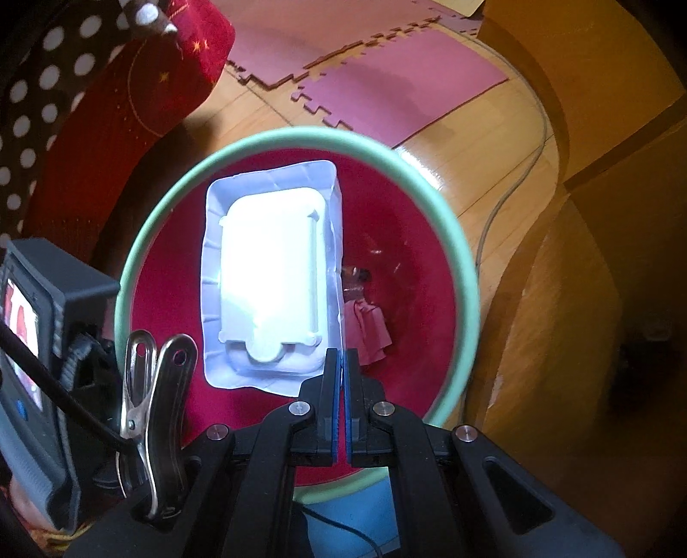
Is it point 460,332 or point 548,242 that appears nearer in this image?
point 460,332

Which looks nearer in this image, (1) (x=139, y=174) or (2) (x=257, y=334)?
(2) (x=257, y=334)

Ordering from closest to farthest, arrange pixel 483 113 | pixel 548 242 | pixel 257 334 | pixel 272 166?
pixel 257 334, pixel 272 166, pixel 548 242, pixel 483 113

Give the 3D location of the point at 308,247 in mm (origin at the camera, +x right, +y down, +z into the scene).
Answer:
(-17, -21, 132)

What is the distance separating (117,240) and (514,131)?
2.967ft

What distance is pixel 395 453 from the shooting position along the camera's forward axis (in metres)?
0.063

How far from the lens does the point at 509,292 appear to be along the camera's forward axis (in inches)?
11.73

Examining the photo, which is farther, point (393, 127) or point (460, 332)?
point (393, 127)

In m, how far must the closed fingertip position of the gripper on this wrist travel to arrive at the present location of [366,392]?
0.037

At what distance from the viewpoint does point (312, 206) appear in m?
0.133

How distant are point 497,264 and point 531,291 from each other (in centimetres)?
13.6

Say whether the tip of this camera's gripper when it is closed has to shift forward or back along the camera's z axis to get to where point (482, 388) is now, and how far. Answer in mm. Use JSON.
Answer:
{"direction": "forward", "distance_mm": 151}

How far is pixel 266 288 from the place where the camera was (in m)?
0.132

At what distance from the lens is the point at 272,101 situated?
1.409 ft

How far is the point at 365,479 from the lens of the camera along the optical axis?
0.132 m

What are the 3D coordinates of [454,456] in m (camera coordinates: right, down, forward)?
(0.032, 0.049, 0.060)

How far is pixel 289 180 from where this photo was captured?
0.142m

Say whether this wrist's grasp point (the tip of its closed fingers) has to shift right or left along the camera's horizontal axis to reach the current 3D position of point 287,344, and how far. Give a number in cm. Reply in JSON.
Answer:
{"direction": "left", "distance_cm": 2.9}

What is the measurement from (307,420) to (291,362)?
56 millimetres

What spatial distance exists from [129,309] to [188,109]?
0.318 meters

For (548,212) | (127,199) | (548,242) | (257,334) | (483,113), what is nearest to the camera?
(257,334)

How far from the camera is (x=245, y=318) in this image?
13.3 cm

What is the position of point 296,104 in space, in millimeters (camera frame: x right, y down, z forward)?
(-91, -361, 424)

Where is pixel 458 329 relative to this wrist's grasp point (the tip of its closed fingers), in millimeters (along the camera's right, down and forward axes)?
(64, -13, 9)

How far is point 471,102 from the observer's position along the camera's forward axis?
397mm

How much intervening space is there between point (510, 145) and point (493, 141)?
0.042 meters

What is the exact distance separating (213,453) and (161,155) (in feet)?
2.133
